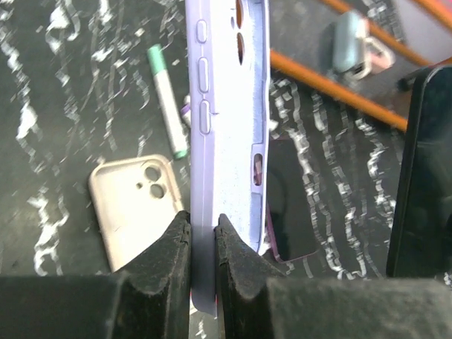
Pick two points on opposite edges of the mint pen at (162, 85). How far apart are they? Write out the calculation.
True span ≈ 12.3 cm
Opposite edges: (152, 46), (182, 157)
Apparent span = √((182 - 152)² + (157 - 46)²) = 115 px
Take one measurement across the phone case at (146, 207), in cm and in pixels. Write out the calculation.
True span ≈ 8.1 cm
Opposite edges: (98, 220), (180, 198)
Apparent span = √((180 - 98)² + (220 - 198)²) = 85 px
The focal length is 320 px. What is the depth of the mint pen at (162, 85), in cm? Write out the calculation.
Depth = focal length · true span / apparent span = 320 · 12.3 / 115 = 34.2 cm
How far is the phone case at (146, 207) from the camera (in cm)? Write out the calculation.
Depth = focal length · true span / apparent span = 320 · 8.1 / 85 = 30.5 cm
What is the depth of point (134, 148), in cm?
31.2
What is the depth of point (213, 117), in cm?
11.6
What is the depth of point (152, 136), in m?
0.33
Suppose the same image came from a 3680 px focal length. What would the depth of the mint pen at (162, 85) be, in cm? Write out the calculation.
Depth = focal length · true span / apparent span = 3680 · 12.3 / 115 = 393.6 cm
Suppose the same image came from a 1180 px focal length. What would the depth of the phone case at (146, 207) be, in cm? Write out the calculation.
Depth = focal length · true span / apparent span = 1180 · 8.1 / 85 = 112.4 cm
